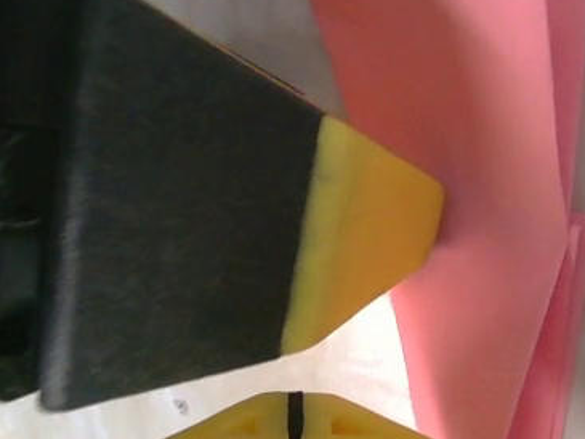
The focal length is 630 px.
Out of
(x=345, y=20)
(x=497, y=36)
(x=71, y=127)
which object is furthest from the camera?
(x=345, y=20)

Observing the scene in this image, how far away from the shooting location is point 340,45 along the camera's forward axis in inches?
5.25

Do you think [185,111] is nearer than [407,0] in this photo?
Yes

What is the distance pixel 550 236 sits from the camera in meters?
0.108

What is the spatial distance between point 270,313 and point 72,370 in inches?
1.10

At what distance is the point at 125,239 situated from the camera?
8.2 centimetres

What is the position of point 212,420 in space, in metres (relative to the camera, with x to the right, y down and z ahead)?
(-0.010, 0.026, 0.082)

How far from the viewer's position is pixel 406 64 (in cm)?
12.4

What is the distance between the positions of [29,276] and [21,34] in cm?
3.4

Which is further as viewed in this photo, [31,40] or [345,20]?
[345,20]

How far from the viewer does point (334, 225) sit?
88 mm

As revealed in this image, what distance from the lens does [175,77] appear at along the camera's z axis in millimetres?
78

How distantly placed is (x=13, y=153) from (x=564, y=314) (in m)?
0.090

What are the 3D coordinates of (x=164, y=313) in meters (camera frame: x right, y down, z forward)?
(-0.017, 0.013, 0.086)

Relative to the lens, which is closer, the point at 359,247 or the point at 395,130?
the point at 359,247

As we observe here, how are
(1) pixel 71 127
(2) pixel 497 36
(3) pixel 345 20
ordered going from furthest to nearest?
1. (3) pixel 345 20
2. (2) pixel 497 36
3. (1) pixel 71 127

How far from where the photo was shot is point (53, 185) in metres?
0.083

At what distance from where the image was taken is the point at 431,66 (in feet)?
0.396

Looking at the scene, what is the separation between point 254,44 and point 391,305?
6.9 cm

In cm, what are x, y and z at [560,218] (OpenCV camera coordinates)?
(4.6, 0.0, 10.7)

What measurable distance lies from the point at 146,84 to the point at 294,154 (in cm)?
2.1

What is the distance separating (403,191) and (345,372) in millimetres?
52

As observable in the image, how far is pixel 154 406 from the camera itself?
0.571 feet
